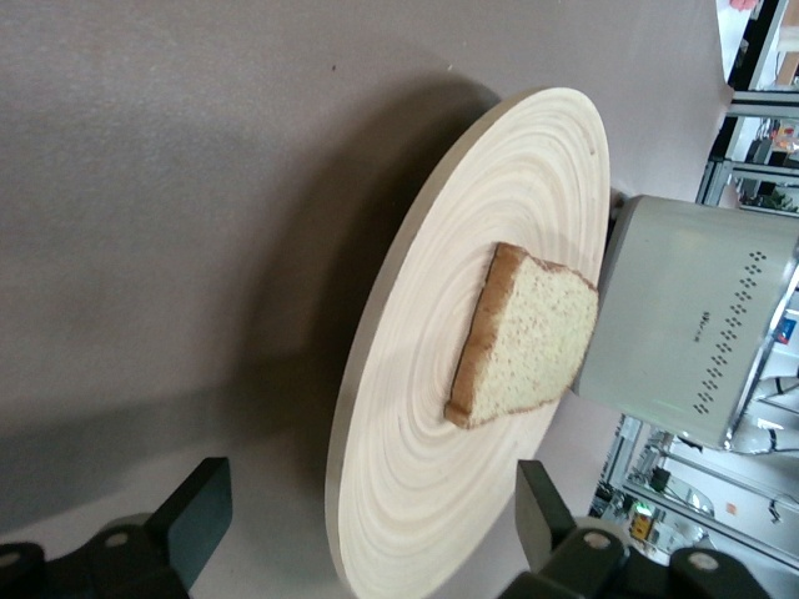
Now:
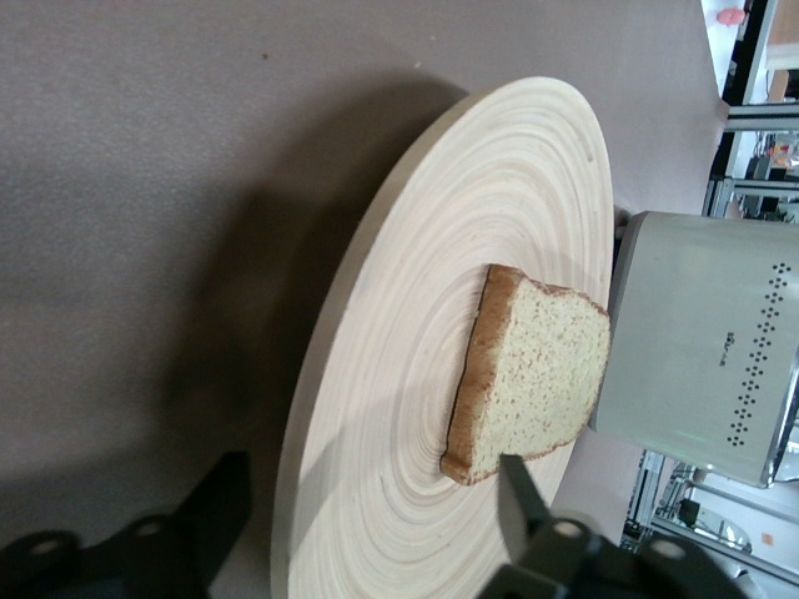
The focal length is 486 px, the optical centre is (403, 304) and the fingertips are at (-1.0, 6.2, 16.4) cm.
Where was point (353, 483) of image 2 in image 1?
[379, 418]
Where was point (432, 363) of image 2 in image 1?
[444, 325]
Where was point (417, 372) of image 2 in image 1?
[432, 331]
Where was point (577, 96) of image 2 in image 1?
[585, 101]
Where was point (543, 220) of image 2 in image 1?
[547, 204]
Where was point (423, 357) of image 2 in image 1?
[438, 319]
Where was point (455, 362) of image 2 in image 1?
[462, 325]
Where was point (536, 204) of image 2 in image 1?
[541, 190]
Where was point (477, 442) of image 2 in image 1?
[477, 393]
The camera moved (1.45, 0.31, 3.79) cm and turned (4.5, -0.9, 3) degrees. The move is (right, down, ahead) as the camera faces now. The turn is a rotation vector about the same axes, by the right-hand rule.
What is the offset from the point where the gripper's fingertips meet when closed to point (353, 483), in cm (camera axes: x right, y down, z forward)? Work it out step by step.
Same point in image 1: (379, 418)
Lens distortion: small
Corrected for the turn = (379, 418) rotated by (-4.5, 0.9, -3) degrees = (393, 460)
Disparity in x = 393 - 353 = 40 px
Pixels from centre = 393 - 403 = -10 px
Depth = (focal length × move right - pixels from centre × move ahead) / disparity = (486 × 1.45 - (-10) × 3.79) / 40 = (704.7 - (-37.9)) / 40 = 742.6 / 40 = 18.6 cm
Right of the camera = (x - centre x) × depth / focal length = (353 - 403) × 18.6 / 486 = -1.9 cm
Down from the camera = (y - centre y) × depth / focal length = (483 - 304) × 18.6 / 486 = 6.9 cm
From the fingertips = (right, down, depth) - fingertips = (-1.9, 6.9, 18.6) - (-1.0, 6.2, 16.4) = (-0.9, 0.7, 2.2) cm
Is that point where the fingertips would close? no
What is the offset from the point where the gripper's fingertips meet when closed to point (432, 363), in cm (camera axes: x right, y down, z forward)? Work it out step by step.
Same point in image 1: (444, 325)
Lens distortion: small
Corrected for the turn = (444, 325) rotated by (-4.5, 0.9, -3) degrees = (454, 361)
Disparity in x = 454 - 432 = 22 px
Pixels from centre = 454 - 403 = 51 px
Depth = (focal length × move right - pixels from centre × move ahead) / disparity = (486 × 1.45 - 51 × 3.79) / 22 = (704.7 - 193.29) / 22 = 511.41 / 22 = 23.2 cm
Right of the camera = (x - centre x) × depth / focal length = (432 - 403) × 23.2 / 486 = 1.4 cm
Down from the camera = (y - centre y) × depth / focal length = (363 - 304) × 23.2 / 486 = 2.8 cm
From the fingertips = (right, down, depth) - fingertips = (1.4, 2.8, 23.2) - (-1.0, 6.2, 16.4) = (2.4, -3.4, 6.8) cm
Is that point where the fingertips would close? no
